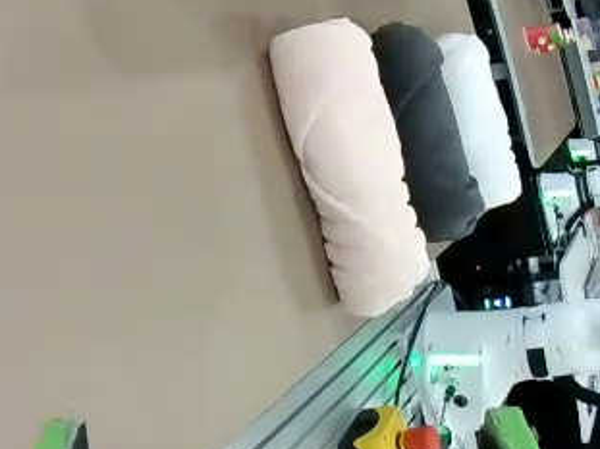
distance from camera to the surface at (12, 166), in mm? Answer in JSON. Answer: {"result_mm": 301}
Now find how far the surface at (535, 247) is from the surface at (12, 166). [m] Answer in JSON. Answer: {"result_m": 1.861}
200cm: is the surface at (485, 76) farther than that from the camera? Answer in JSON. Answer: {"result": false}
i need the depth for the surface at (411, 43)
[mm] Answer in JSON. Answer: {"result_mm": 634}
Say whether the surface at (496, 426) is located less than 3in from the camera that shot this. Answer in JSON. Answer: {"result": false}
